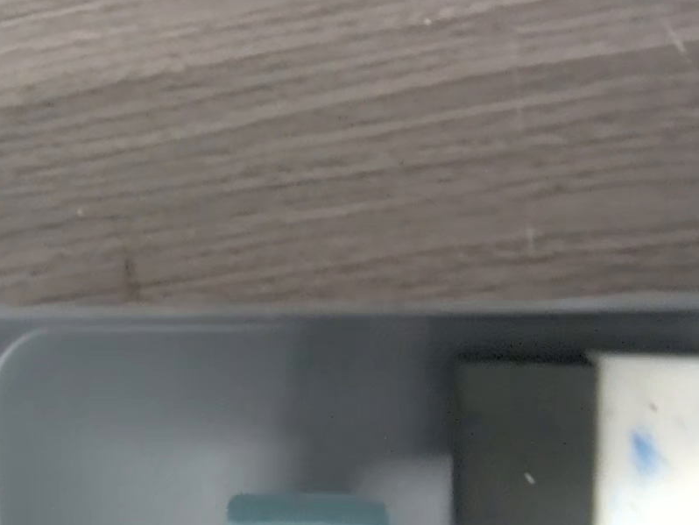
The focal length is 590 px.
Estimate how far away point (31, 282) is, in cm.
13.1
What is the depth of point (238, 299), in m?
0.12
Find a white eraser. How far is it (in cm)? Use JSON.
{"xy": [671, 403], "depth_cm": 10.6}
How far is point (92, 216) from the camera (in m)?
0.13
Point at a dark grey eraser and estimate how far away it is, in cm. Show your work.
Position in the image: (526, 403)
Opposite edges: (453, 487), (592, 491)
Apparent size = √((592 − 453)² + (491 − 487)²) = 139 px
True size ≈ 2.5 cm
Distance from the camera = focal length × true size ÷ apparent size = 590 × 2.5 ÷ 139 = 10.6 cm
